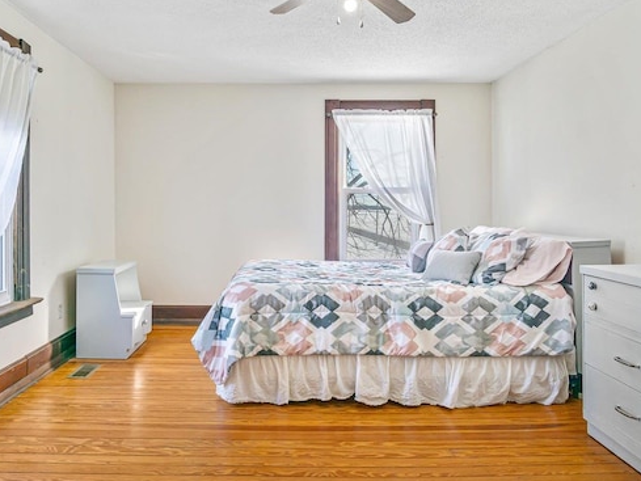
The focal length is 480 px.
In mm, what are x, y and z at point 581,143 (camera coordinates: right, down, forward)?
(1828, -689, 3445)

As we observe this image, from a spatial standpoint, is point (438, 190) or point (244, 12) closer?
point (244, 12)

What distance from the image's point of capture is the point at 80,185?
3.90 meters

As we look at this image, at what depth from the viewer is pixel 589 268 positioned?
252cm

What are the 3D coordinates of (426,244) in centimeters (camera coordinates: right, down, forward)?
(86, 3, 397)

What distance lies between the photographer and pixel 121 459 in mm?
2258

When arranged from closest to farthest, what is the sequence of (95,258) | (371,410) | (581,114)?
(371,410) → (581,114) → (95,258)

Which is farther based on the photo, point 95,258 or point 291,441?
point 95,258

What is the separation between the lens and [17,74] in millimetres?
2788

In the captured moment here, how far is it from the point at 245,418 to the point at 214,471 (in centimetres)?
54

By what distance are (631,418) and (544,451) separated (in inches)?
16.8

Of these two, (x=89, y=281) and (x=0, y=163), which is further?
(x=89, y=281)

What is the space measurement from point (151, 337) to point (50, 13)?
2774 mm

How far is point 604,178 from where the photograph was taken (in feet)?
10.5

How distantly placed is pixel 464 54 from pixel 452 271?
185cm

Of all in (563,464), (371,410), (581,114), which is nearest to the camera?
(563,464)

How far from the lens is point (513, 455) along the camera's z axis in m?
2.43

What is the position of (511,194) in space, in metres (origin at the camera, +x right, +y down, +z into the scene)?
(1.78, -0.44, 4.56)

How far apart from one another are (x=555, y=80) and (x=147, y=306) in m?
3.86

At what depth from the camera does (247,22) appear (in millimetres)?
3130

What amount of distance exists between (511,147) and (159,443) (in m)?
3.83

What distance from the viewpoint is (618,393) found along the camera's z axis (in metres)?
2.33

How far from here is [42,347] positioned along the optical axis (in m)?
3.33
